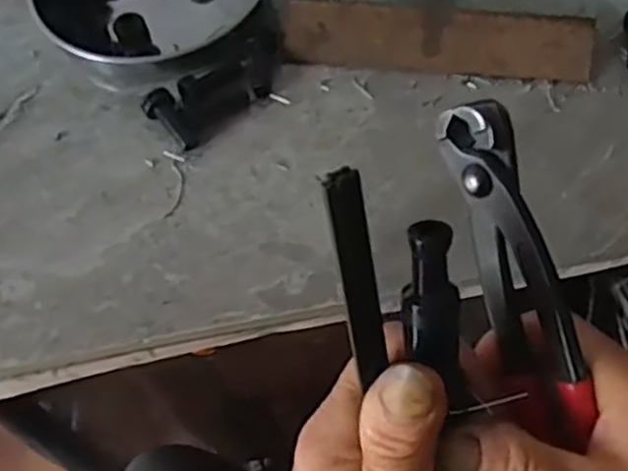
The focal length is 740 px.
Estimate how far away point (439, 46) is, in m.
0.42
